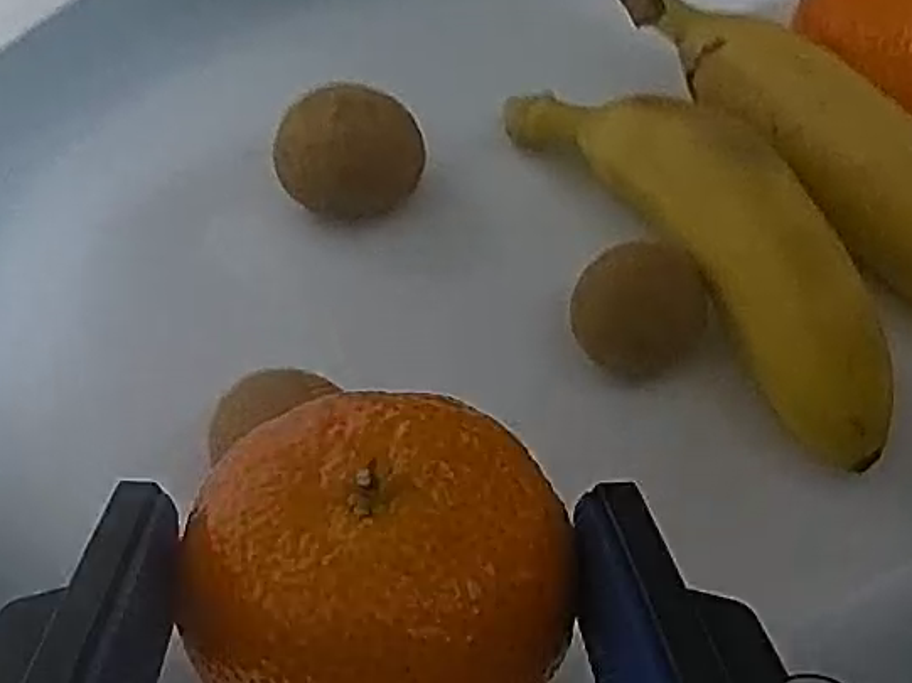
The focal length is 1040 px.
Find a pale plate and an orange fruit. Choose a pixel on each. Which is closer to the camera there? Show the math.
Pale plate: pixel (44, 295), depth ≈ 18.8 cm
Orange fruit: pixel (371, 547), depth ≈ 10.1 cm
Depths: 10.1 < 18.8
Closer: orange fruit
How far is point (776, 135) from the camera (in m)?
0.191
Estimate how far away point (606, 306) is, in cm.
17.0
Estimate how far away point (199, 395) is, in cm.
17.7
